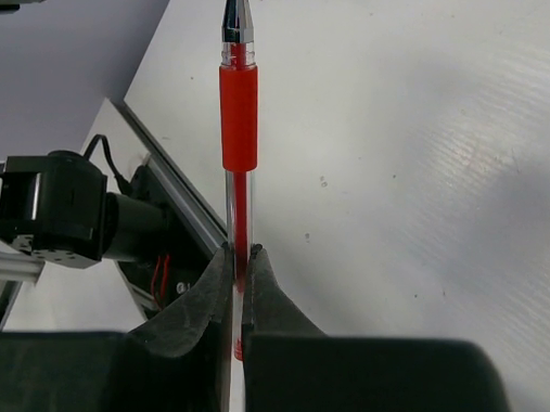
Q1. Give the depth of the red pen at [240, 111] relative to the camera. Tell me briefly.
A1. Roughly 4.8in.

Q2. what depth is the surface at [410, 170] at
Answer in a sentence.
A2. That's 10.2in.

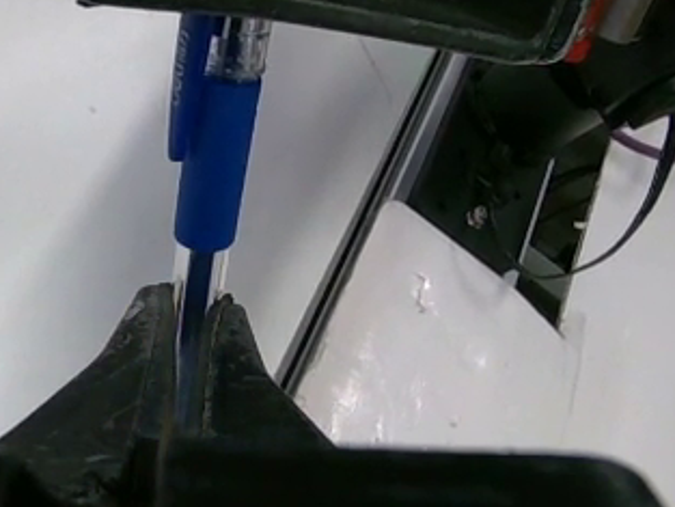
Q3. Give the depth of the surface at [195, 408] relative to the camera. Tell me briefly.
A3. Roughly 3.7in.

Q4. what depth is the surface at [410, 288] at
Answer in a sentence.
A4. That's 17.3in.

